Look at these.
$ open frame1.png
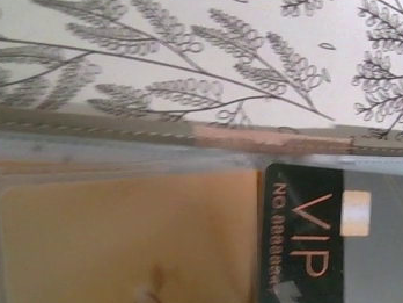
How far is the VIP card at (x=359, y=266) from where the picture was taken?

~104 mm

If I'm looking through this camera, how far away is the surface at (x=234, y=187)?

~96 mm

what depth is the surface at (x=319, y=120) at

~121 mm

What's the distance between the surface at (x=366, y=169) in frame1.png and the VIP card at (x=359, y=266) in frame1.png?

~24 mm

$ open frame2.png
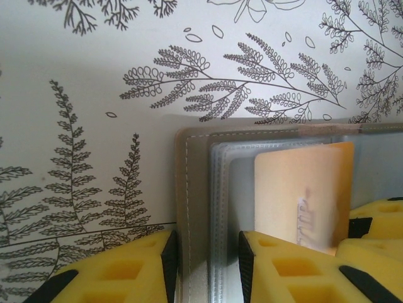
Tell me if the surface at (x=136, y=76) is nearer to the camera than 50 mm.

No

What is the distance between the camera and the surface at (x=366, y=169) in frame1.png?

~107 mm

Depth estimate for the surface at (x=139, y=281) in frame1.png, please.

~88 mm

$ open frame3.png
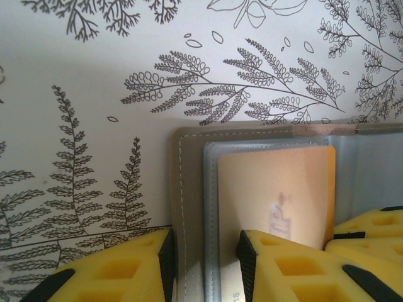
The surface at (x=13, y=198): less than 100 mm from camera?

Yes

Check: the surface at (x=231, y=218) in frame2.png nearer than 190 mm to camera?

Yes

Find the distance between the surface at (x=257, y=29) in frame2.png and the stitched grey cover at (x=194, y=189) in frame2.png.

~68 mm

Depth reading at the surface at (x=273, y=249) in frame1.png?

~96 mm

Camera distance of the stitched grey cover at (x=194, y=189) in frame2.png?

~86 mm

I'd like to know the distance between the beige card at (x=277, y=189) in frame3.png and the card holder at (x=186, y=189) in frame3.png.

~38 mm

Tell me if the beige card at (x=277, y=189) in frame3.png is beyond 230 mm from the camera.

No

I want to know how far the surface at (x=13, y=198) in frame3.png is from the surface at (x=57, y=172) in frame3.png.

~14 mm

